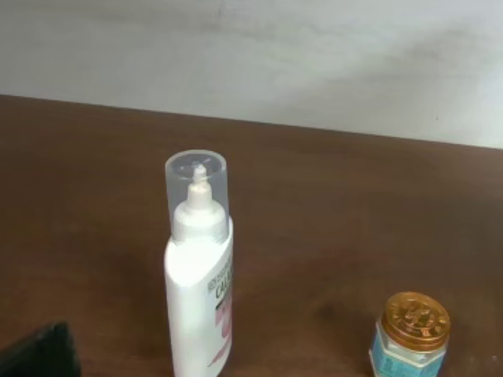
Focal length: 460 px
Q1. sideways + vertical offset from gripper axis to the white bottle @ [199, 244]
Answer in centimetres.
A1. 5.1 centimetres to the left / 5.5 centimetres down

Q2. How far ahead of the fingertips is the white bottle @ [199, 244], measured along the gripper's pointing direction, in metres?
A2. around 0.118 metres

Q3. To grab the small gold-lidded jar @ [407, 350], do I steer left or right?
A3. right

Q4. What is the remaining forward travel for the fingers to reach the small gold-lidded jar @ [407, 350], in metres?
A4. around 0.123 metres

